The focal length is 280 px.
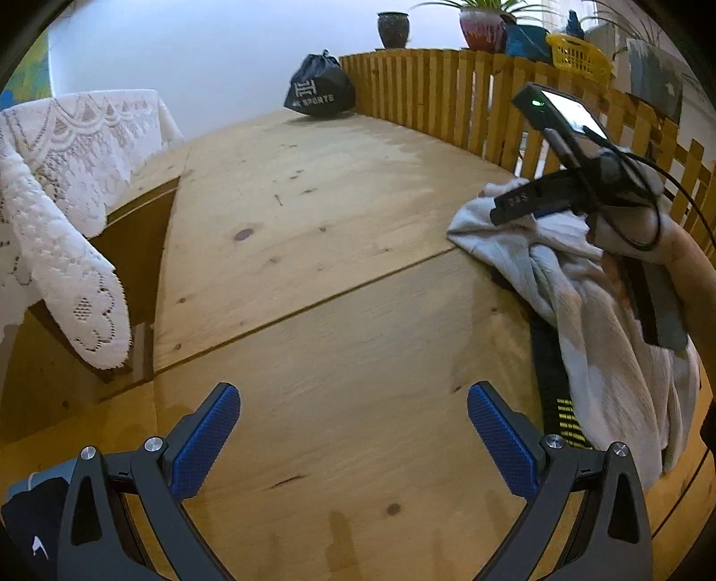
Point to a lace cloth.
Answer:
[57, 214]

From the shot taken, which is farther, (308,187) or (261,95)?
(261,95)

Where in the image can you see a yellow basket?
(577, 53)

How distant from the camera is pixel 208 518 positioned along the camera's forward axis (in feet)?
0.458

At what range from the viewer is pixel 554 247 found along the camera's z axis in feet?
0.752

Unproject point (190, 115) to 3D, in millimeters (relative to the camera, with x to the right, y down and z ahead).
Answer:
(-796, -911, 929)

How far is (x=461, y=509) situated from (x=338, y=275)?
248 mm

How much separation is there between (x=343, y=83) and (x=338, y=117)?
0.143 meters

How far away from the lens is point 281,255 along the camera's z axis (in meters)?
0.325

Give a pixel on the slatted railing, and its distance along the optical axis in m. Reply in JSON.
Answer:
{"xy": [429, 93], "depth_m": 0.563}

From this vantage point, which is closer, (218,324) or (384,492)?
(384,492)

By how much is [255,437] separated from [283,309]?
12.8 cm

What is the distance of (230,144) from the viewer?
77.2 centimetres

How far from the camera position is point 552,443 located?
6.2 cm

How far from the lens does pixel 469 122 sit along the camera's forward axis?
522mm

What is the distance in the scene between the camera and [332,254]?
31.9cm

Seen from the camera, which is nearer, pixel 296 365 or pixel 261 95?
pixel 296 365

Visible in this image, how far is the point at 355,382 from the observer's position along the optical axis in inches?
8.44

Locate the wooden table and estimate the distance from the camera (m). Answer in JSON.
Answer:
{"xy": [313, 232], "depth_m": 0.352}

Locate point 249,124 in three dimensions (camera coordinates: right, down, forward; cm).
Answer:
(-49.0, -83.0, 101.8)

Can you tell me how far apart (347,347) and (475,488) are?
15.6cm
